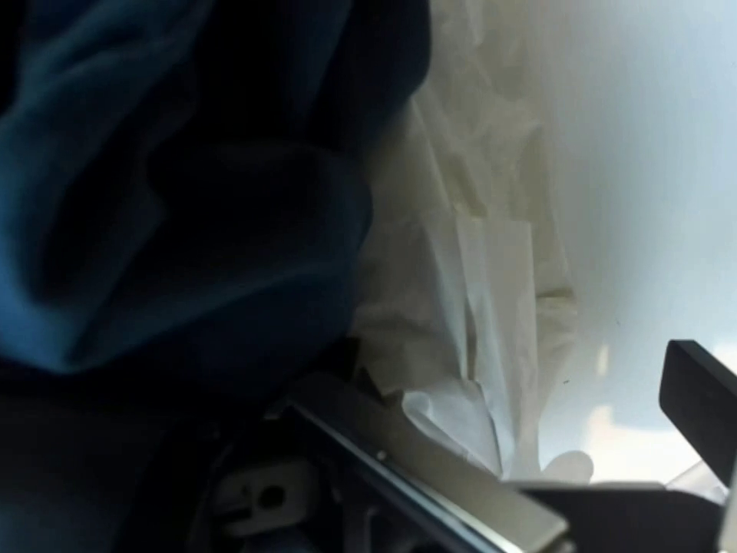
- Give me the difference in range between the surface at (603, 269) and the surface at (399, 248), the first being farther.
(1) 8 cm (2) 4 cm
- 2
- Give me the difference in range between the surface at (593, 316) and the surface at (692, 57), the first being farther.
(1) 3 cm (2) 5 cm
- 1
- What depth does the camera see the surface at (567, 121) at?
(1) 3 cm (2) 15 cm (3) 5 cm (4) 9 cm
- 2
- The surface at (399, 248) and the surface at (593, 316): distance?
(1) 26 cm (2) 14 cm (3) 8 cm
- 3
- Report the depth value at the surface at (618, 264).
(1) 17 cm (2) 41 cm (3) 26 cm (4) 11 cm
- 1
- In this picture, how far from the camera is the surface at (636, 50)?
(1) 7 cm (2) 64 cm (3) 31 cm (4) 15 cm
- 4
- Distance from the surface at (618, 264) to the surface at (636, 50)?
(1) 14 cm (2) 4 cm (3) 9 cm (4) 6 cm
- 4
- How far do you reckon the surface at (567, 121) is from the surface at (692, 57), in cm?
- 4 cm
